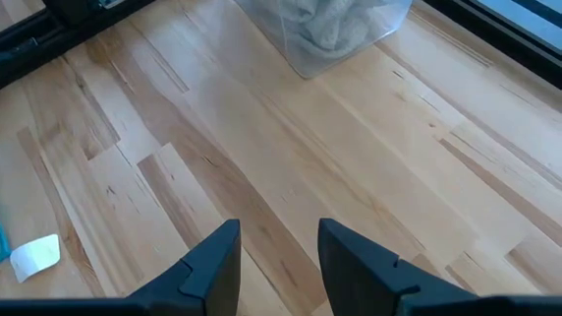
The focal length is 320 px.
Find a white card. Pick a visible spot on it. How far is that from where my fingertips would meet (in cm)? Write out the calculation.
Where the fingertips would meet: pixel (285, 232), depth ≈ 10.9 cm
White card: pixel (34, 256), depth ≈ 31.6 cm
Forward = object depth - fingertip depth = 31.6 - 10.9 = 20.7 cm
Right of the fingertips ≈ -23.1 cm
Down from the fingertips ≈ 6.0 cm
Distance = √(forward² + right² + down²) = √(20.7² + (-23.1)² + 6.0²) = 31.6 cm
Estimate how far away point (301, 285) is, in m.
0.285
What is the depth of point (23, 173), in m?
0.364
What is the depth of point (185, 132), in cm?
36.3
